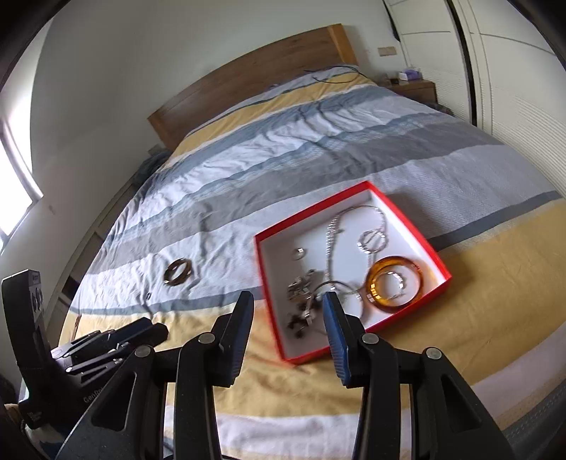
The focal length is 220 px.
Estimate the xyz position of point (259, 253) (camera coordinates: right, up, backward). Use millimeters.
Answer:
(-43, -19, -326)

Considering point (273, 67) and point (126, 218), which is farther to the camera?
point (273, 67)

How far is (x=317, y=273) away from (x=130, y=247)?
756 mm

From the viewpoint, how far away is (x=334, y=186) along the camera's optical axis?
395mm

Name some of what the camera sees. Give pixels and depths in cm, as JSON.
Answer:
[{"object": "box", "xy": [269, 301], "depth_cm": 26.6}]

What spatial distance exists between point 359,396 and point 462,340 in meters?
0.122

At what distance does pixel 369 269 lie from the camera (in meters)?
0.263

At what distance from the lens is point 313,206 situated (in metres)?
0.330

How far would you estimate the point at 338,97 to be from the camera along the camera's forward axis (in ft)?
3.090

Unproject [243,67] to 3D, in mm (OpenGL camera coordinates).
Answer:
(-349, 1359, -1279)

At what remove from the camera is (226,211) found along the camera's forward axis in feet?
1.675

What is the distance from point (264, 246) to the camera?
0.351m

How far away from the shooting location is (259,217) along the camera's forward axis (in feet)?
1.425

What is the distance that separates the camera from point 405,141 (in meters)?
0.413

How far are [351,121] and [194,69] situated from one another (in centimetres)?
155.2

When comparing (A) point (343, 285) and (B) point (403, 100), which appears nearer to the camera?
(A) point (343, 285)

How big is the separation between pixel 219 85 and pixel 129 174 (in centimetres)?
123.7
